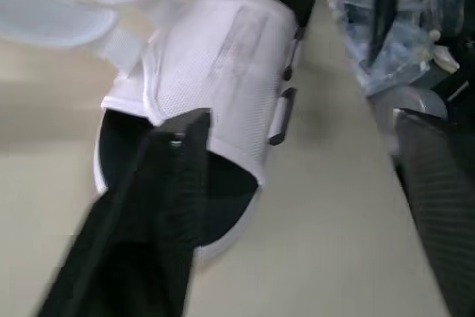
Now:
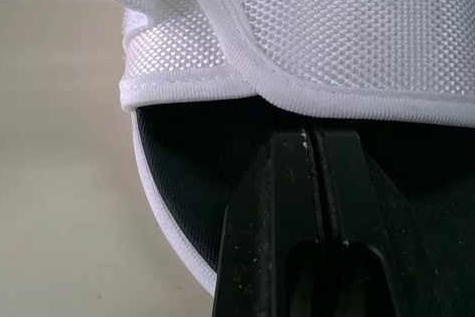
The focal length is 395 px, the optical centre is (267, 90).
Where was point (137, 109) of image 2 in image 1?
on the gripper
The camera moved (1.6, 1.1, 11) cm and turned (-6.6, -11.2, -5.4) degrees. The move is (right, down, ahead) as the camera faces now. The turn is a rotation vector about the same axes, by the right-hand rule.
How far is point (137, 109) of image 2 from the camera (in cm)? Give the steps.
In image 1: it moves with the camera, so can't triangulate
Estimated depth ≈ 10.4 cm
